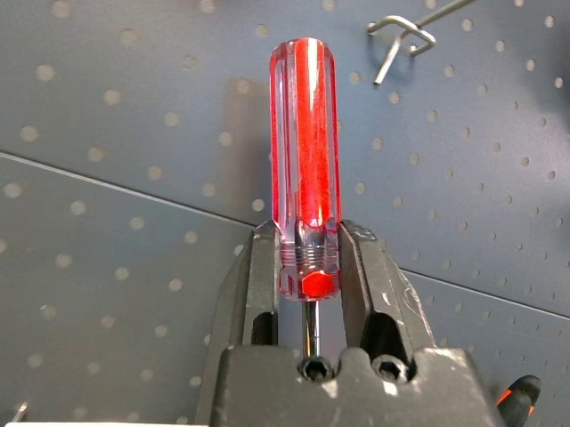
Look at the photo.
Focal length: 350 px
Please verify whether the lens is less than 0.24 m from the red-handled screwdriver at (x=305, y=133). Write 1 for yes and 0 for no.
1
Please verify whether the lens is less than 0.37 m from pixel (x=214, y=55). Write 1 for yes and 0 for no.
1
Please verify whether the lens is less than 0.2 m from pixel (x=96, y=343). Write 1 for yes and 0 for no.
1
Please verify whether the lens is less than 0.08 m from pixel (x=76, y=327). Write 1 for yes and 0 for no.
0
Please verify whether the lens is less than 0.35 m from pixel (x=131, y=174). Write 1 for yes and 0 for no.
1
Please verify whether the lens is less than 0.1 m from pixel (x=232, y=134). Write 1 for yes and 0 for no.
0
Camera-to-pixel (x=204, y=266) range? I need it in meters.
Around 0.167 m
Pixel (x=527, y=20) — depth? I need it in meters.
Around 0.193 m
